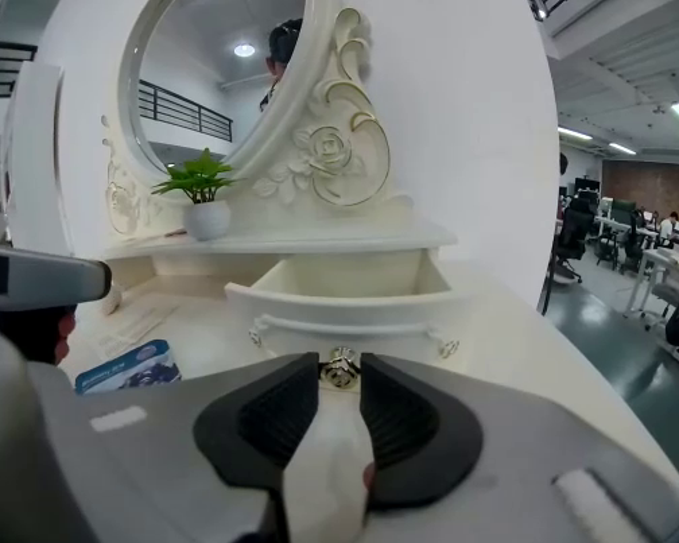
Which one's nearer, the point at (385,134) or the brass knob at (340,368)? The brass knob at (340,368) is nearer.
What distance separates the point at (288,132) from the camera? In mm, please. Roughly 250 mm.
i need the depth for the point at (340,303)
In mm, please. The depth is 116 mm.
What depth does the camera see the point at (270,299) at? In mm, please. About 123 mm.
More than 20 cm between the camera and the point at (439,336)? No
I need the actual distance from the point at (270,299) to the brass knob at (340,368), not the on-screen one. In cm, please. Somewhere around 6.0 cm.
